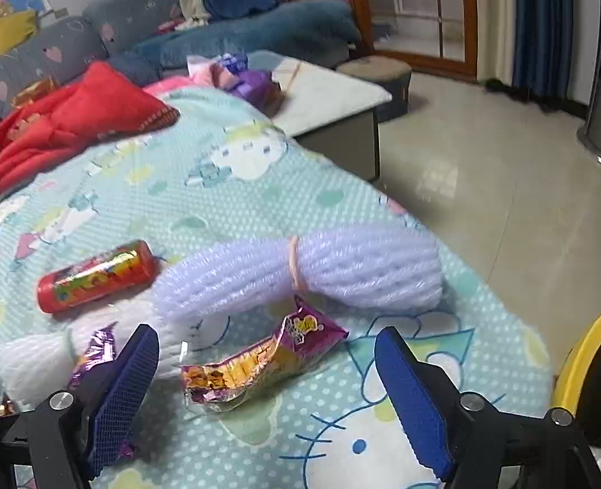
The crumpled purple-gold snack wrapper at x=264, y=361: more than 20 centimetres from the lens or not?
Nope

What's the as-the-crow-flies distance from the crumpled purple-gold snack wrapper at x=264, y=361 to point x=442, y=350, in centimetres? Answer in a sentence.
The Euclidean distance from the crumpled purple-gold snack wrapper at x=264, y=361 to point x=442, y=350 measures 9.0 centimetres.

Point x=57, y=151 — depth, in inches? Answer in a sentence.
Relative to the camera, point x=57, y=151 sits at a depth of 16.2 inches.

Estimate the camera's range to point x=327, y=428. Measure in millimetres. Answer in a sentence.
In this image, the depth of point x=327, y=428 is roughly 142 millimetres.

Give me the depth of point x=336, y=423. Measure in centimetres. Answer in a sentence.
The camera sees point x=336, y=423 at a depth of 14.3 centimetres.

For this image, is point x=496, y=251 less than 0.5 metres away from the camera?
Nope

